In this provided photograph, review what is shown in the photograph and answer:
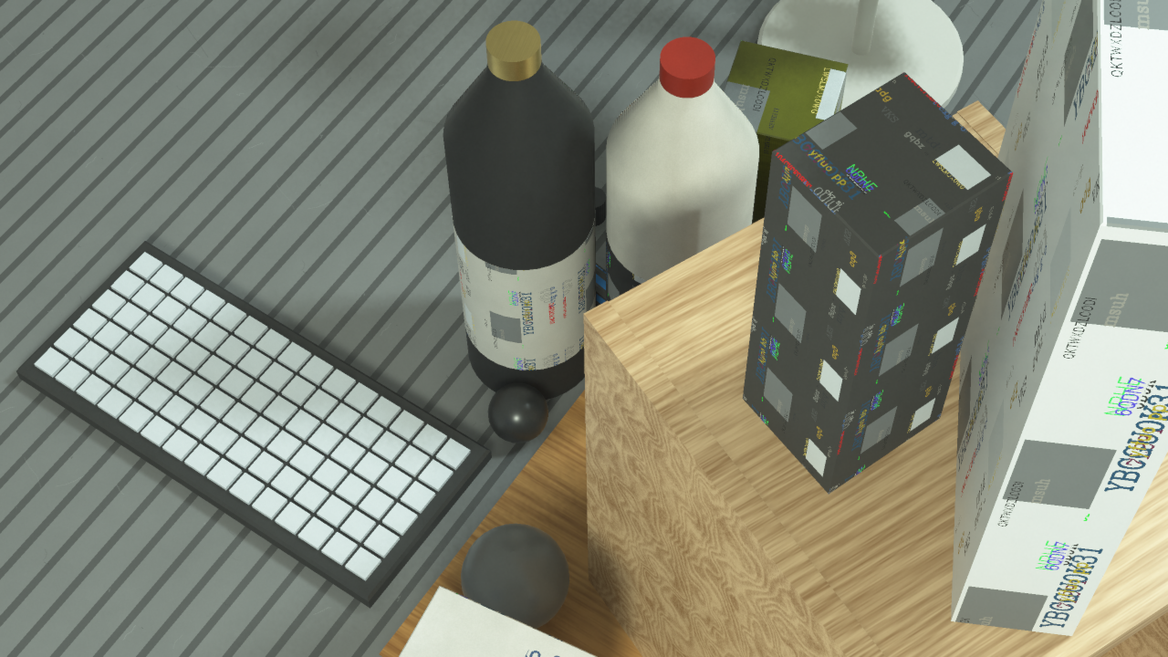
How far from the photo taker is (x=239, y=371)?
1.253 meters

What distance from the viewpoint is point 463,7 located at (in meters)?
1.450

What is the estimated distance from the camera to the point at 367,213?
1344 mm

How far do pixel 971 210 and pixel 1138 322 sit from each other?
122 mm

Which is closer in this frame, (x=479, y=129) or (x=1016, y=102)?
(x=1016, y=102)

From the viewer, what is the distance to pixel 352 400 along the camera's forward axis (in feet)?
4.068

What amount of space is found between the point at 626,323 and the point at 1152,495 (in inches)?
10.29

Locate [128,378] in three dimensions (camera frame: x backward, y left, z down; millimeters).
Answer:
(-1251, 305, 33)

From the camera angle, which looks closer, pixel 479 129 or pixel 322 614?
pixel 479 129

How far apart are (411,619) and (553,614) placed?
0.314 feet

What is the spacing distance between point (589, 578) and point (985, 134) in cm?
38.4

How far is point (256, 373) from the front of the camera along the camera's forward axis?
125.2cm

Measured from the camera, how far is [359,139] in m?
1.381

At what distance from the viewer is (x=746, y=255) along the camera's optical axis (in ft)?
3.100

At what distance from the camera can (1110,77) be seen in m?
0.614

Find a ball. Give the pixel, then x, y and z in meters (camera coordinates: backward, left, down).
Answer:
(516, 573), at (-1.116, 0.040, 0.146)

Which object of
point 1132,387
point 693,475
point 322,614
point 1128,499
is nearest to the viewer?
point 1132,387

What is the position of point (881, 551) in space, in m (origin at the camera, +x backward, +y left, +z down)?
(-0.855, -0.136, 0.102)
